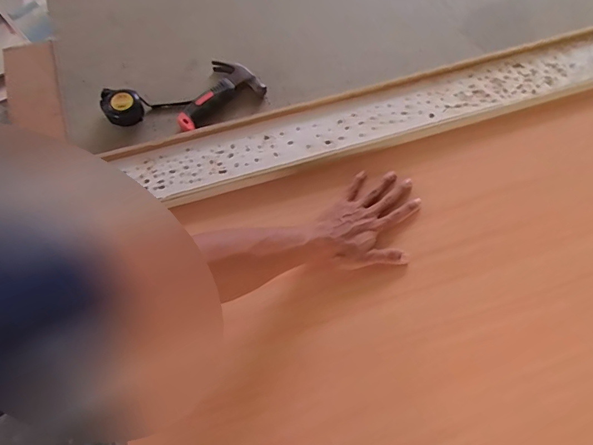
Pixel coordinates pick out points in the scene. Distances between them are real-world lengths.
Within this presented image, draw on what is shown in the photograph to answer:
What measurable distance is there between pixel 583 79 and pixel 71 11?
942 millimetres

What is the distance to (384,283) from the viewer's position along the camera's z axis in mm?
636

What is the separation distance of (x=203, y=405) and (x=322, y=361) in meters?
0.170

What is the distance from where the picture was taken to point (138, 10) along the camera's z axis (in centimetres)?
83.5

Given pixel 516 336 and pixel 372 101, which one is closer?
pixel 516 336

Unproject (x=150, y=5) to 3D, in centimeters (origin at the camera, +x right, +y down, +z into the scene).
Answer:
(-28.3, -42.2, 84.2)

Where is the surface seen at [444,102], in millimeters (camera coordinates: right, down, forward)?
(254, -206, 743)

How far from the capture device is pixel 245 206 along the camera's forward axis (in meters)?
0.683

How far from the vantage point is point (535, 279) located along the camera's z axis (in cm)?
65.2

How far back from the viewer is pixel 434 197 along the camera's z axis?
2.273ft

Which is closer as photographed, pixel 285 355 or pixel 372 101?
pixel 285 355

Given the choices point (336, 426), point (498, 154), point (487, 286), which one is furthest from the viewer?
point (498, 154)

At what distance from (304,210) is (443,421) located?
0.357 m

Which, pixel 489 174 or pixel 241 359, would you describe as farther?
pixel 489 174

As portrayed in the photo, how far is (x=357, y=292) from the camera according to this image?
2.059 ft

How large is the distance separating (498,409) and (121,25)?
35.45 inches

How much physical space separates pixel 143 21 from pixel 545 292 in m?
0.842

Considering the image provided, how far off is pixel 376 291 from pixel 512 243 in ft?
0.758

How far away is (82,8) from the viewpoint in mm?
827

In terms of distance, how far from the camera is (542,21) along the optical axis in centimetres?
83.2

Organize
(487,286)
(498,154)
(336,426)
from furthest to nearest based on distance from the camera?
(498,154) > (487,286) > (336,426)

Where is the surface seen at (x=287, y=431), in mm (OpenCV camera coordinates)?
(-11, 273, 564)

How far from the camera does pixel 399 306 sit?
62.7cm
